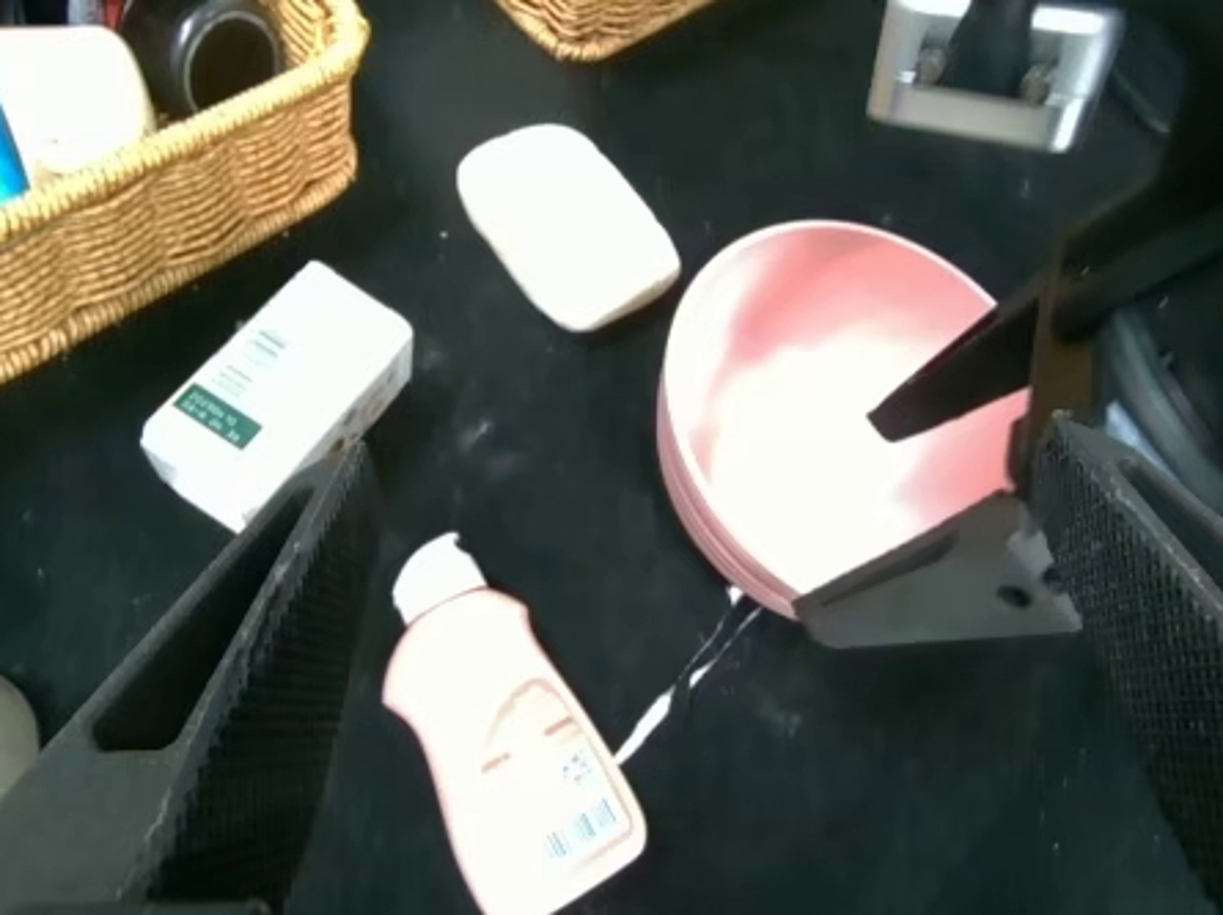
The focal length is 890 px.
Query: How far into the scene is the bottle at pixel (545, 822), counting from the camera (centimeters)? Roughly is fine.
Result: Around 25 centimeters
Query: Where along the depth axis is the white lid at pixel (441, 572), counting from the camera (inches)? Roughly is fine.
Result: Around 11 inches
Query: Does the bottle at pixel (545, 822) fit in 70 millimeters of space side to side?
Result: Yes
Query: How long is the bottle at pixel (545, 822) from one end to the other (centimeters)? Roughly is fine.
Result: Around 11 centimeters
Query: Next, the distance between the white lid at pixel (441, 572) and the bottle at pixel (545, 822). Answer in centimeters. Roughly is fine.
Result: Around 8 centimeters
